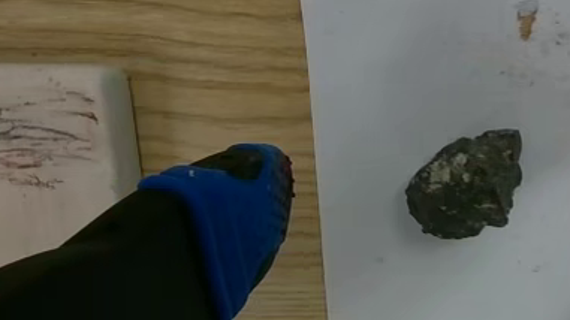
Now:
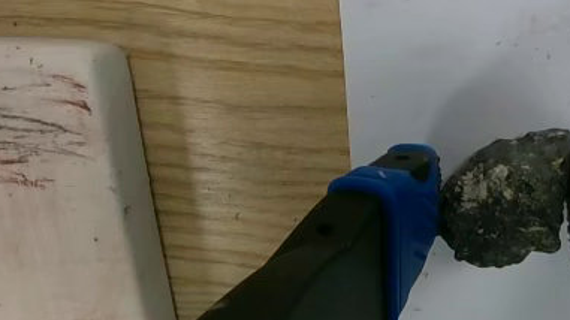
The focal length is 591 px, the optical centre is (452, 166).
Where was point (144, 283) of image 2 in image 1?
hidden
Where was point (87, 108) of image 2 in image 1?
[95, 118]
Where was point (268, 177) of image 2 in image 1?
hidden
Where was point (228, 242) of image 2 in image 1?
hidden
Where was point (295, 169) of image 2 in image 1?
hidden
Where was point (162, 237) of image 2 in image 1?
hidden
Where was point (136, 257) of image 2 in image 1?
hidden
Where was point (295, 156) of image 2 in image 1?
hidden
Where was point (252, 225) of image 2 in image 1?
hidden
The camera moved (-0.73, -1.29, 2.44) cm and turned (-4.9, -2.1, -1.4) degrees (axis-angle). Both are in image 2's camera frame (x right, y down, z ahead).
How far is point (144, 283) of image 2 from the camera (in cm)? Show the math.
Same point in image 1: hidden, so can't triangulate
Depth by eye ≈ 12.4 cm
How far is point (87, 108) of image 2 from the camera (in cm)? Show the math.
Same point in image 1: (95, 118)
Lens distortion: small
Corrected for the turn = (95, 118) rotated by (4.9, 2.1, 1.4) degrees = (122, 60)
Disparity in y = 60 − 108 = -48 px
Pixels from centre = 60 − 166 = -106 px
Depth = (focal length × move down − pixels from centre × move ahead) ÷ disparity = (591 × (-1.29) − (-106) × 2.44) ÷ (-48) = (-762.39 − (-258.64)) ÷ (-48) = -503.75 ÷ (-48) = 10.5 cm
